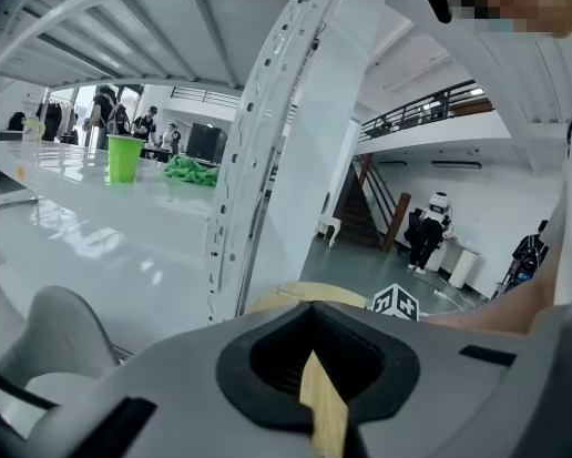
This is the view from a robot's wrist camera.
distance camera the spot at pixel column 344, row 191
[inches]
111.4 in
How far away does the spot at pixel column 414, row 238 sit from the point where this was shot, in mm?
3293 mm
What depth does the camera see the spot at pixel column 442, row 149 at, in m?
2.373 m
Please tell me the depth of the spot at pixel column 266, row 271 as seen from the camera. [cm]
74.4 cm
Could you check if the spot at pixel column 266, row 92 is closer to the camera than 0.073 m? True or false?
False
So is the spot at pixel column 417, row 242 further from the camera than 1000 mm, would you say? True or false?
True
